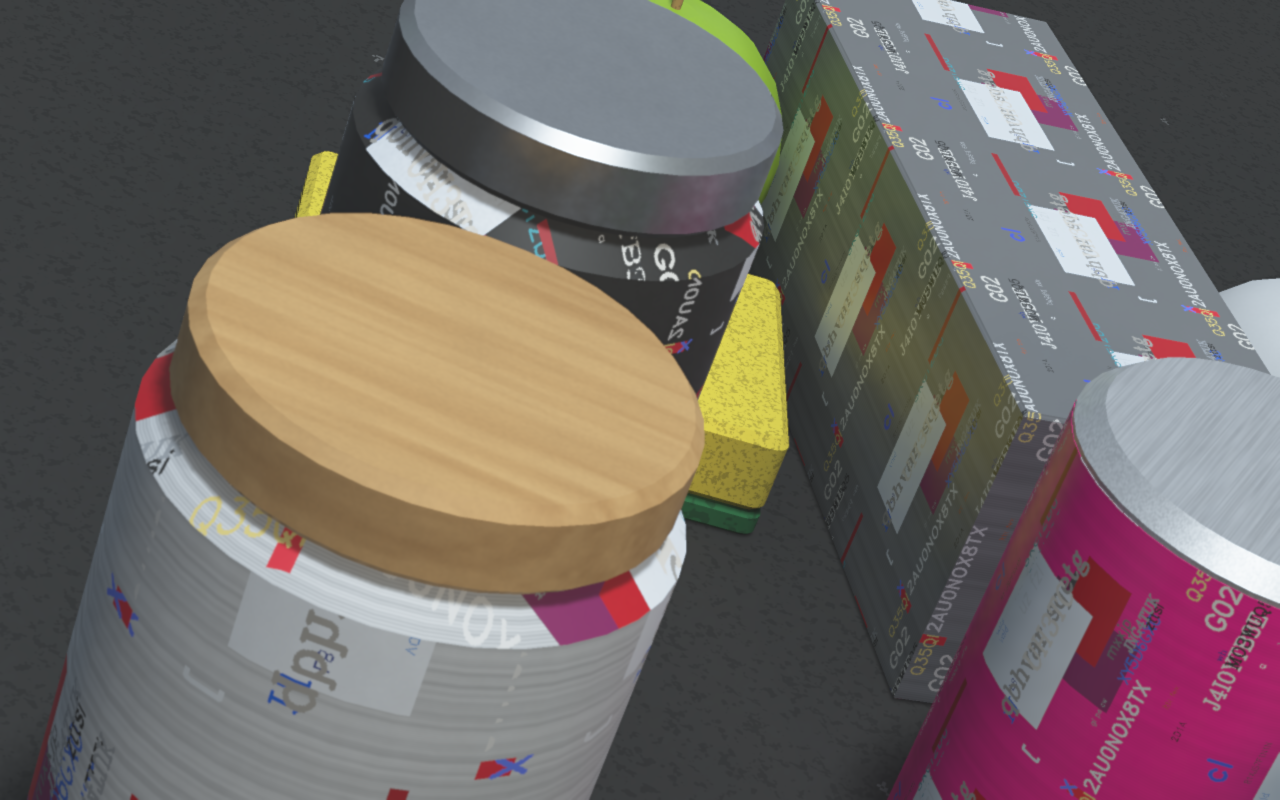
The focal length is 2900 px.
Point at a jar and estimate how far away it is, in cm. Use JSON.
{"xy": [378, 530], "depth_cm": 37.5}
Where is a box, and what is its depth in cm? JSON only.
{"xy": [953, 291], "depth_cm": 59.5}
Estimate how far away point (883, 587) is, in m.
0.604
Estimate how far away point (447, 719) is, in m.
0.388
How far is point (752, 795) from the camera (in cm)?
55.0
